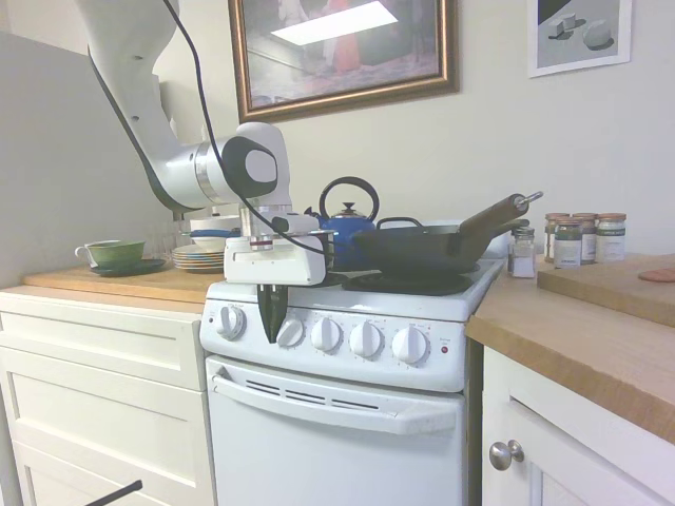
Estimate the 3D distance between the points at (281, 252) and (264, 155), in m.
0.151
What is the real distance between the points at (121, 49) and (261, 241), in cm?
30.9
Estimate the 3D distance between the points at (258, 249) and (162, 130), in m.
0.223
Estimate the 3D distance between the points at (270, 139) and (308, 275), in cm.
21.6
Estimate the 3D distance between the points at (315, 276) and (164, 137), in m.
0.293
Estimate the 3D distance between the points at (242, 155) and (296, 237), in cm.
14.1
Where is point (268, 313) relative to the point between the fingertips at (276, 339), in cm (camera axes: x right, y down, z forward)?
-1.2, -4.5, -1.0
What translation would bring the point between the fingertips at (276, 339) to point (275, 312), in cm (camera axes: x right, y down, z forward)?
0.1, -4.8, -2.0
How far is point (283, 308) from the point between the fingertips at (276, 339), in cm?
5.6
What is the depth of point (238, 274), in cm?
70.7
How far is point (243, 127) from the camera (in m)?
0.633
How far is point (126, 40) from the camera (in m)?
0.451
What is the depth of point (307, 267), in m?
0.615
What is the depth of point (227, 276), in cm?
72.5
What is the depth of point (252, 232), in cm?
64.5
